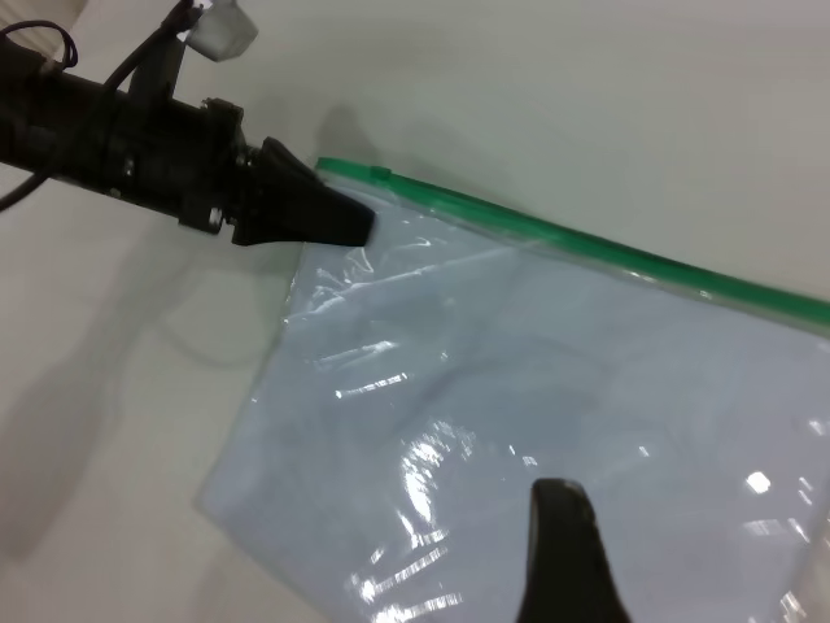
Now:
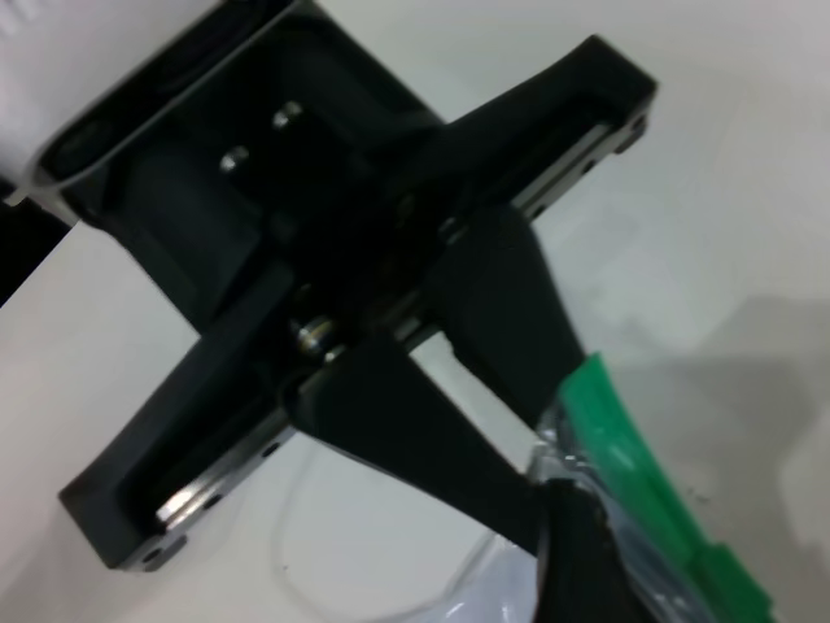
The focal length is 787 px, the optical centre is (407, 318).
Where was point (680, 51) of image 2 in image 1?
[352, 81]
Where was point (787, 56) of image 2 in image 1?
[409, 74]
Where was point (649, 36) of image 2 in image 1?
[332, 75]
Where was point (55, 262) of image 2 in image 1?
out of view
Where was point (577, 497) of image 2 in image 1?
on the gripper
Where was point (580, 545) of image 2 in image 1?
on the gripper
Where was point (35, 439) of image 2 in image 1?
out of view
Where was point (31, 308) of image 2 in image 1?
out of view
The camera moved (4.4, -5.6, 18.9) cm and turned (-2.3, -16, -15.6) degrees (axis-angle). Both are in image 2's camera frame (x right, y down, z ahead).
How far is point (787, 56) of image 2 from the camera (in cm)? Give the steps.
In image 1: (409, 74)
Lens distortion: small
Without the rotation = (409, 74) rotated by (2.3, 16, 15.6) degrees = (710, 66)
Parallax in x = 710 - 787 = -77 px
Pixels from centre = 710 - 407 = 303 px
Depth = (focal length * move right - pixels from centre * move ahead) / parallax = (787 * 4.4 - 303 * 18.9) / (-77) = (3462.8 - 5726.7) / (-77) = -2263.9 / (-77) = 29.4 cm
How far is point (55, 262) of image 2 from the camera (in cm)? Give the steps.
In image 1: out of view, so can't triangulate
Depth ≈ 64.2 cm
